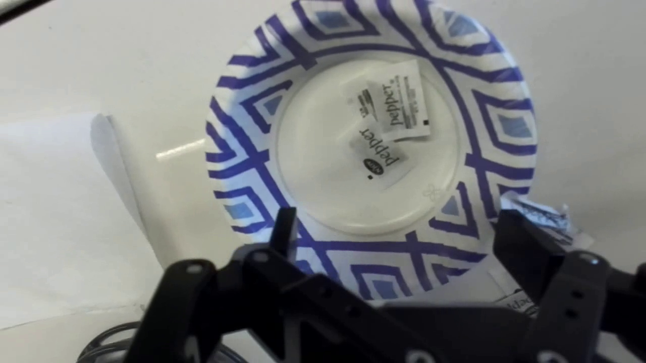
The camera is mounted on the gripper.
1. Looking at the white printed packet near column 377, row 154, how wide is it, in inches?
Measured across, the white printed packet near column 377, row 154 comes to 0.8 inches.
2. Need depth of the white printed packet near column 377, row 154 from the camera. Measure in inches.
From the lens, the white printed packet near column 377, row 154 is about 7.8 inches away.
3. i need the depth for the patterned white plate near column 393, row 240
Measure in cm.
Looking through the camera, the patterned white plate near column 393, row 240 is about 20.9 centimetres away.
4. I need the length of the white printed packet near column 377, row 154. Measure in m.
Taking its longest dimension, the white printed packet near column 377, row 154 measures about 0.039 metres.
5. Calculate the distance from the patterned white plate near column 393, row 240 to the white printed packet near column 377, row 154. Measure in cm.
distance from the patterned white plate near column 393, row 240 to the white printed packet near column 377, row 154 is roughly 5.0 centimetres
